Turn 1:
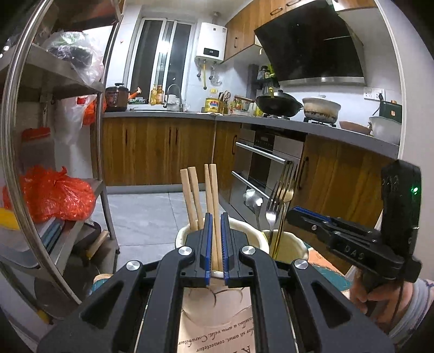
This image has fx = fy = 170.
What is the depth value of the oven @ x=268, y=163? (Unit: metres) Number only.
0.86
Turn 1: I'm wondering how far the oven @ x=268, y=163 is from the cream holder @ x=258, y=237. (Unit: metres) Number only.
0.77
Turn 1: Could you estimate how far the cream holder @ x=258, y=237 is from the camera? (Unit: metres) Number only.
0.15
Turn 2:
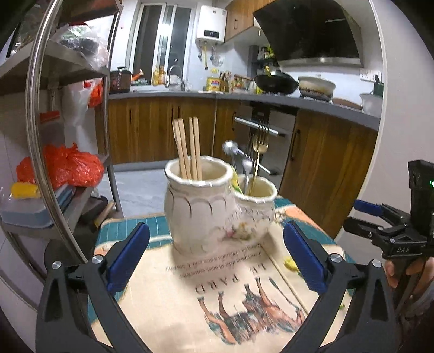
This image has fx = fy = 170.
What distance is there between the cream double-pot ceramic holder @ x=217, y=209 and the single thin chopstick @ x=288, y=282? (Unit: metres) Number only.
0.16
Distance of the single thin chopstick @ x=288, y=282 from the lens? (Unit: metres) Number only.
0.19
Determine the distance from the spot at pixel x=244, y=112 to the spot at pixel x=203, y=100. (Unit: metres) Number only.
0.59
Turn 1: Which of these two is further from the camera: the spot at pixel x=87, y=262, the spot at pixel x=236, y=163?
spot at pixel x=236, y=163
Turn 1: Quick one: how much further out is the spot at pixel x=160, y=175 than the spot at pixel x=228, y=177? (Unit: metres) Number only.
0.20
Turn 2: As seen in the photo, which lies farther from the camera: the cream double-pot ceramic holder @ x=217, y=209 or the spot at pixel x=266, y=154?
spot at pixel x=266, y=154
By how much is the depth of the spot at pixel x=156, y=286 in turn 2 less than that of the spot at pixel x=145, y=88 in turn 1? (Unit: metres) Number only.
1.55
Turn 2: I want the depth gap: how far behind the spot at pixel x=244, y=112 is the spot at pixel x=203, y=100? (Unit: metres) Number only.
0.40
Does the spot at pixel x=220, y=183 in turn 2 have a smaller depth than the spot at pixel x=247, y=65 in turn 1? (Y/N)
Y.
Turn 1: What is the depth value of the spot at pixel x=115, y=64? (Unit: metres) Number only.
1.28
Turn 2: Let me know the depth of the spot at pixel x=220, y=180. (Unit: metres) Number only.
0.18
